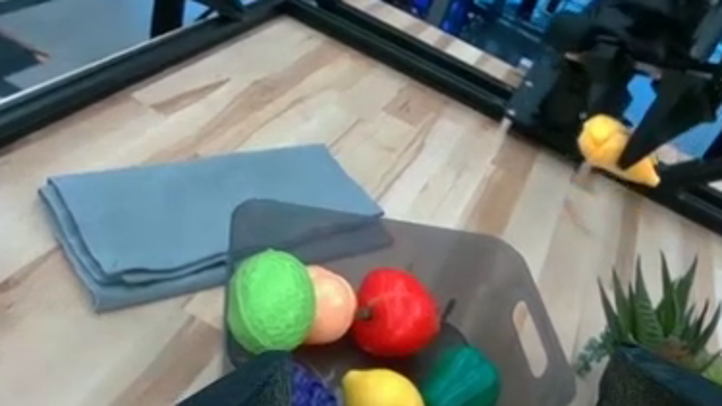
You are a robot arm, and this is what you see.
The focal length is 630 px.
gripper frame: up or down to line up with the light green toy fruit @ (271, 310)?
Down
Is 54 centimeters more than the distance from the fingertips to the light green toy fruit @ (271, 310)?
Yes
